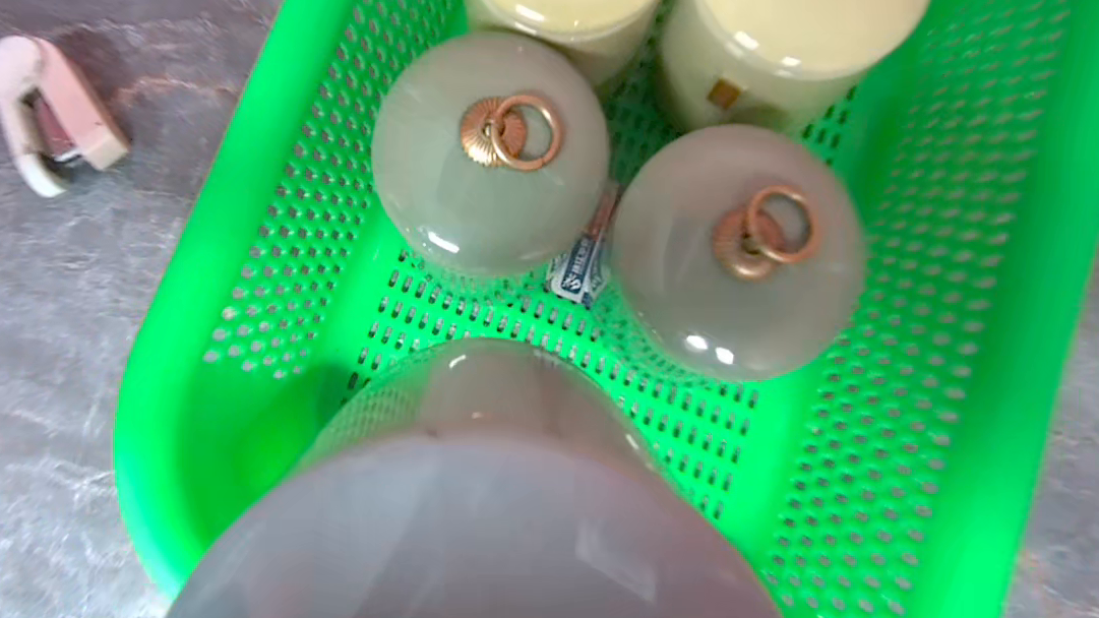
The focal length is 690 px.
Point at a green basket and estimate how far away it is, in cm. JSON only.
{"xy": [859, 470], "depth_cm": 24.9}
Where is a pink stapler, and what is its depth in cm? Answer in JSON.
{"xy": [60, 130], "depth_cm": 31.4}
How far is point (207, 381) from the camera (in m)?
0.235
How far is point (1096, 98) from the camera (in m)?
0.220
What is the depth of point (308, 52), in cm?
23.5
